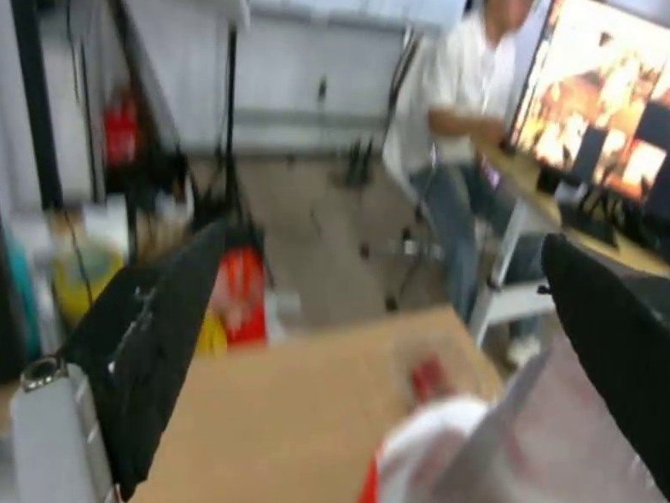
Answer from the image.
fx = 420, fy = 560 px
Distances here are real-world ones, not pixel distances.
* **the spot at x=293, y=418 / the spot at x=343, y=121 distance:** 8.8 ft.
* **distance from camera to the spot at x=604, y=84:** 3.9 ft.
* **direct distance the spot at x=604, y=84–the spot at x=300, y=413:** 3.8 ft.
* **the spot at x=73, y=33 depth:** 4.5 ft.
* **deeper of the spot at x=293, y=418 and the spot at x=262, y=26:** The spot at x=262, y=26.
